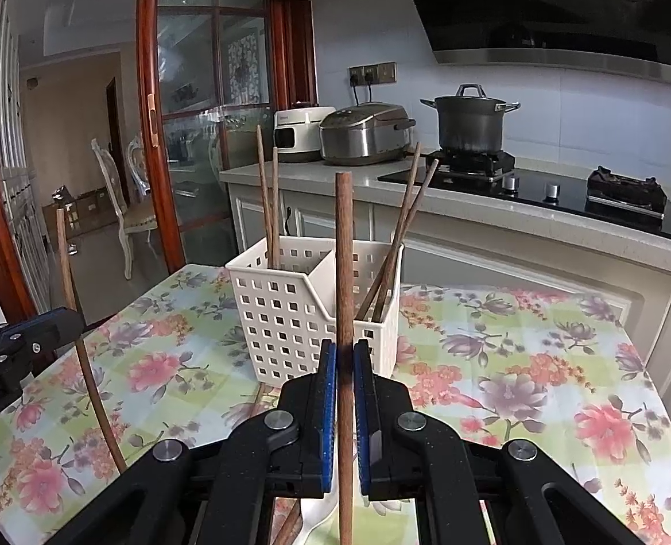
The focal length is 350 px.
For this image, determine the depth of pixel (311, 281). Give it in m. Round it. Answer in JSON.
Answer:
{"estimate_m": 0.32}
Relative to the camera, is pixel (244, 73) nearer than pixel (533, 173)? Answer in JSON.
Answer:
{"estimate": false}
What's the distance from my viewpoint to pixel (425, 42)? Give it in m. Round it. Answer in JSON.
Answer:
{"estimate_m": 1.15}
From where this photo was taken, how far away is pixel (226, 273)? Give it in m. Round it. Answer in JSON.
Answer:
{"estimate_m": 0.66}
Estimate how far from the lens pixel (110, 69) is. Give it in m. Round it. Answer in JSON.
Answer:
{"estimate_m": 3.91}
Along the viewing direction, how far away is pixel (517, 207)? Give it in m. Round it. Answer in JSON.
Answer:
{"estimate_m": 0.64}
